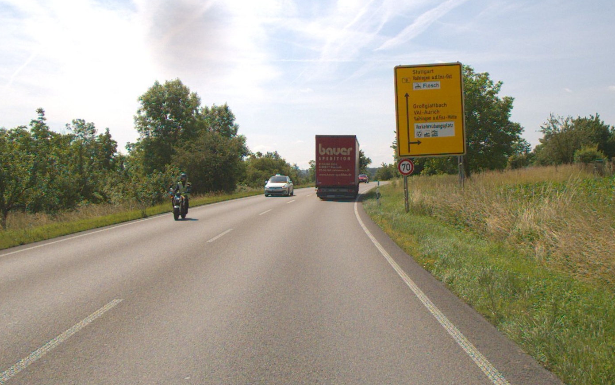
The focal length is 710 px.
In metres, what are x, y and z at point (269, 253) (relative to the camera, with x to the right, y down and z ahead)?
(-0.76, 1.15, 14.24)

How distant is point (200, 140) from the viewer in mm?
61487

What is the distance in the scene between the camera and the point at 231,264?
489 inches

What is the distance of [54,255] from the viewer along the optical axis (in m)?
14.2

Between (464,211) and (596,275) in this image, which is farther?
(464,211)

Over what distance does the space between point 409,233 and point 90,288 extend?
10.5m

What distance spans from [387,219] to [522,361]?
1855cm

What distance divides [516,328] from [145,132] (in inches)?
2568

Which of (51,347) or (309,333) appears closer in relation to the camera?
(51,347)

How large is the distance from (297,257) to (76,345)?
7447mm

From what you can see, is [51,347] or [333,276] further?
[333,276]

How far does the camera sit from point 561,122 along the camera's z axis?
213 feet

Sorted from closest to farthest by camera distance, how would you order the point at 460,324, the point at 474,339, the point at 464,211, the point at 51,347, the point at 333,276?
1. the point at 51,347
2. the point at 474,339
3. the point at 460,324
4. the point at 333,276
5. the point at 464,211

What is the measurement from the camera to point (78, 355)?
608cm

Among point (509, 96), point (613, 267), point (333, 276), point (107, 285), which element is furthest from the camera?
point (509, 96)

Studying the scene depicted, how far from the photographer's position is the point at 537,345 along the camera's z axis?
6.42 m

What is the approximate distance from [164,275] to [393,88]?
17016 mm

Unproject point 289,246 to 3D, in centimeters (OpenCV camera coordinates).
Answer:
(-39, 112, 1567)

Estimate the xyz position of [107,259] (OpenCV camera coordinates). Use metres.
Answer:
(-3.68, 1.17, 13.22)

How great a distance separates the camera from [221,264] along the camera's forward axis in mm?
12368

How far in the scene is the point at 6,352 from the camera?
6.33 meters

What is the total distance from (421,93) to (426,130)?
1318mm

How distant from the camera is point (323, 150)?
145 ft
